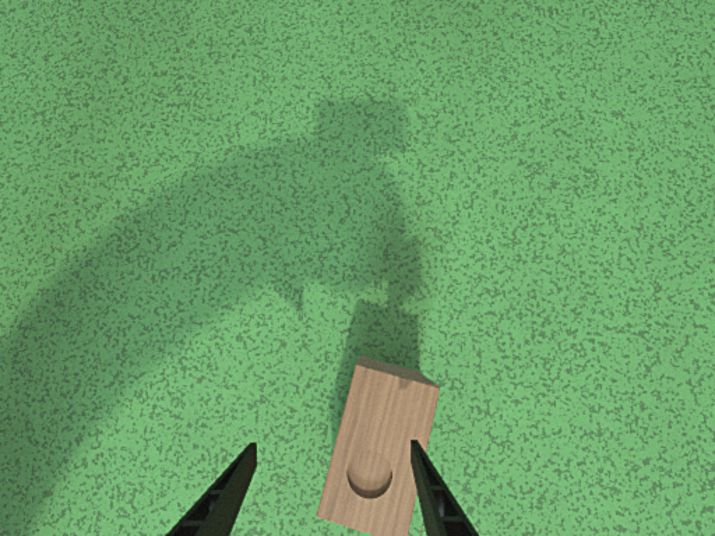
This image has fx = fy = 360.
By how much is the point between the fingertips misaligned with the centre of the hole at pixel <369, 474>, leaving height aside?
1.0in
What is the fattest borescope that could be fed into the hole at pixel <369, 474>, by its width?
0.8in
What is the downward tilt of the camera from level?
79°
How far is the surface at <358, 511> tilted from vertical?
90°
